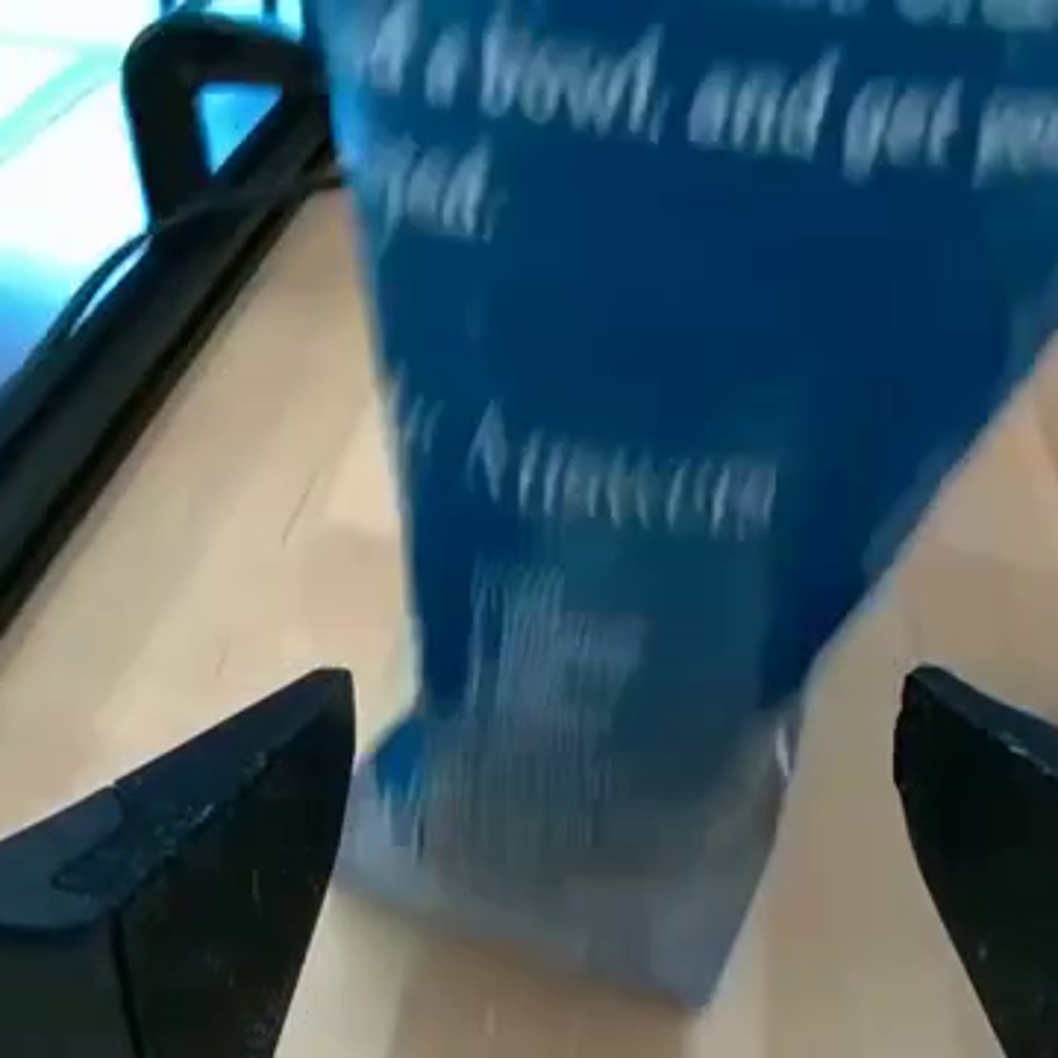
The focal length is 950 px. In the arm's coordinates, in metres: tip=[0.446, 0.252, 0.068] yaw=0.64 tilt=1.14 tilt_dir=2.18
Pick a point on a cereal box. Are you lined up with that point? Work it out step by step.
Cereal box: pixel (603, 504)
Where the gripper would land if lowered straight down: (613, 704)
Gap right in the image: about -0.005 m
Gap up in the image: about -0.002 m
Image right, in the arm's axes = (cos(yaw), sin(yaw)) = (cos(0.64), sin(0.64)) = (0.802, 0.597)
Image up, in the arm's axes = (-sin(yaw), cos(yaw)) = (-0.597, 0.802)
Move = gap right * image right + gap up * image up = -0.005 * (0.802, 0.597) + (-0.002) * (-0.597, 0.802) = (-0.003, -0.005) m
Goal = tip + move = (0.446, 0.252) + (-0.003, -0.005) = (0.443, 0.247) m
Distance to move = sqrt((-0.003)^2 + (-0.005)^2) = 0.006 m
Lined up (within 0.02 m)? 0.006 < 0.02, so yes
